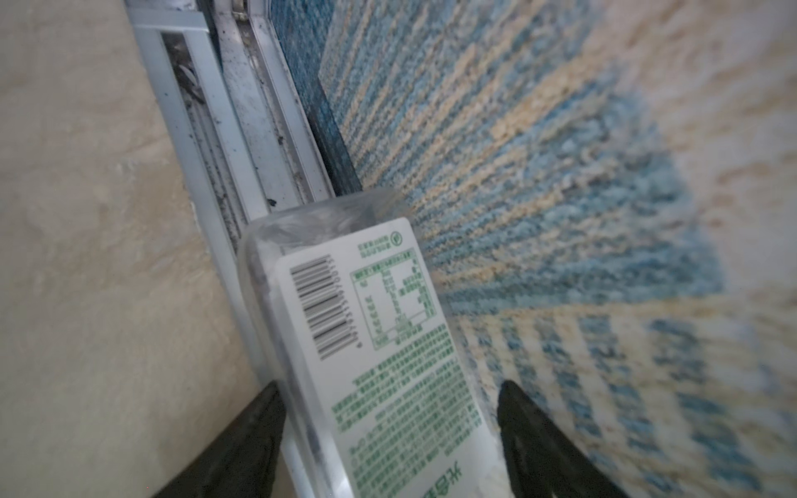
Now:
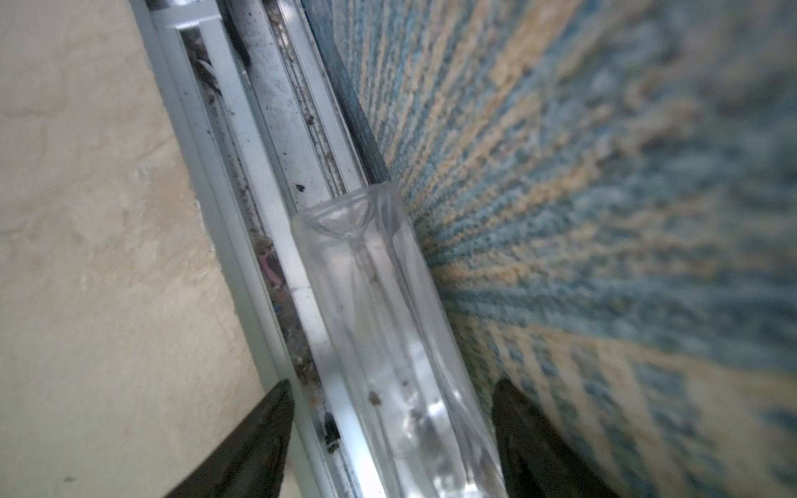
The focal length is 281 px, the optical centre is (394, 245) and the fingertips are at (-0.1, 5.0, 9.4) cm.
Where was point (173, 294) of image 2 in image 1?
[160, 297]
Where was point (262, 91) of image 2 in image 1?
[235, 105]
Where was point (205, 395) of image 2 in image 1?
[195, 407]
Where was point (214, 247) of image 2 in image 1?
[209, 249]
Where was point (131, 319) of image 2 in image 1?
[105, 326]
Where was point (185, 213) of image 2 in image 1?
[177, 213]
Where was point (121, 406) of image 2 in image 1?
[84, 431]
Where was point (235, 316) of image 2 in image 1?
[232, 321]
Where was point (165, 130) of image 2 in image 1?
[158, 128]
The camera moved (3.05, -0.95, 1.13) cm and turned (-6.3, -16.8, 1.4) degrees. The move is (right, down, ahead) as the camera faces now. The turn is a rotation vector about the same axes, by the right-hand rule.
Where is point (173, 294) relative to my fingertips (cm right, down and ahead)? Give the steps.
In image 1: (160, 297)
Lens distortion: small
Without the rotation = (160, 297) rotated by (6.3, 16.8, -1.4) degrees = (277, 263)
Disparity in x = 277 - 173 = 104 px
Pixels from centre = 277 - 394 = -117 px
Depth = (focal length × move right - pixels from centre × move ahead) / disparity = (281 × 3.05 - (-117) × 1.13) / 104 = (857.05 - (-132.21)) / 104 = 989.26 / 104 = 9.5 cm
Right of the camera ≈ -7.5 cm
Down from the camera ≈ 1.5 cm
Offset = (right, down, depth) - fingertips = (-7.5, 1.5, 9.5) - (-0.1, 5.0, 9.4) = (-7.4, -3.5, 0.1) cm
Is that point where the fingertips would close? no
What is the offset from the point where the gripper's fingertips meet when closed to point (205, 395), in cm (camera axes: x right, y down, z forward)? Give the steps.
In image 1: (195, 407)
Lens distortion: small
Without the rotation = (195, 407) rotated by (6.3, 16.8, -1.4) degrees = (309, 353)
Disparity in x = 309 - 205 = 104 px
Pixels from centre = 309 - 394 = -85 px
Depth = (focal length × move right - pixels from centre × move ahead) / disparity = (281 × 3.05 - (-85) × 1.13) / 104 = (857.05 - (-96.05)) / 104 = 953.1 / 104 = 9.2 cm
Right of the camera ≈ -6.2 cm
Down from the camera ≈ 4.6 cm
Offset = (right, down, depth) - fingertips = (-6.2, 4.6, 9.2) - (-0.1, 5.0, 9.4) = (-6.1, -0.4, -0.2) cm
Is that point where the fingertips would close? no
